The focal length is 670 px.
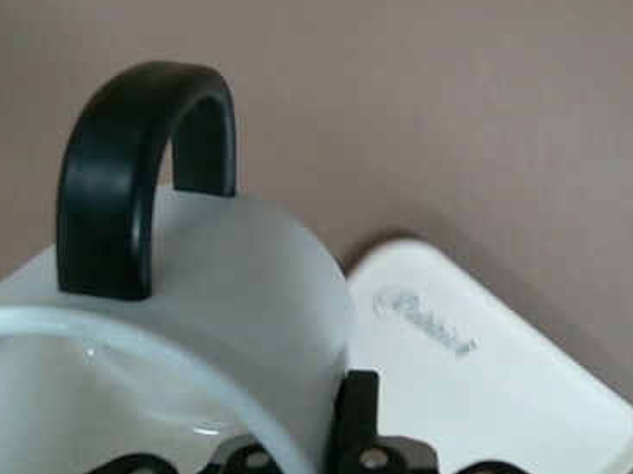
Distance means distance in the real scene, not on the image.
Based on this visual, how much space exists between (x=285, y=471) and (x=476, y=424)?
425mm

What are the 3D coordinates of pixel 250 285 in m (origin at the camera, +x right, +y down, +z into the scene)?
(-0.013, 0.009, 0.138)

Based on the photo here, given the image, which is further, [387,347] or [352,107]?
[387,347]

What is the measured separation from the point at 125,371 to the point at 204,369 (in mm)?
96

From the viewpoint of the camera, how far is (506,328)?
1.573ft

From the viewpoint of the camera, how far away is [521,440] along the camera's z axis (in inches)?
20.62

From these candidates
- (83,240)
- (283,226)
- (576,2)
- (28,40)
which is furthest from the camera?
(576,2)

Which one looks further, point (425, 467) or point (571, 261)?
point (571, 261)

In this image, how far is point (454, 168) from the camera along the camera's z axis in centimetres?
43.0

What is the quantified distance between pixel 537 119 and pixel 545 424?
0.808ft

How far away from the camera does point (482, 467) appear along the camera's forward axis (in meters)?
0.115

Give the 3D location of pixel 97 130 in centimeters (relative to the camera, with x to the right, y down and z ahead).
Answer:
(-3.6, -1.8, 11.3)

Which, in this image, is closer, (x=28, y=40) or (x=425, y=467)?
(x=425, y=467)

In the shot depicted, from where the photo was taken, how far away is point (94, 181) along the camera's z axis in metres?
0.111

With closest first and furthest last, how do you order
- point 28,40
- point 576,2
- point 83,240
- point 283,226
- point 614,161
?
point 83,240 → point 283,226 → point 28,40 → point 576,2 → point 614,161

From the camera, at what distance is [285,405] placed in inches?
4.67

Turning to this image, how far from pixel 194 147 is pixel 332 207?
0.273 meters

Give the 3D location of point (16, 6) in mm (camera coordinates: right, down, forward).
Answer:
(-160, -124, 361)

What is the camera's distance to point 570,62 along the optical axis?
0.411 m

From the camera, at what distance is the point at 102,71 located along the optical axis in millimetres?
380

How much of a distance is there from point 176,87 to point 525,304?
40.3 cm

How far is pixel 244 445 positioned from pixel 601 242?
40.4cm

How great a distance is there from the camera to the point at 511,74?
0.410 m
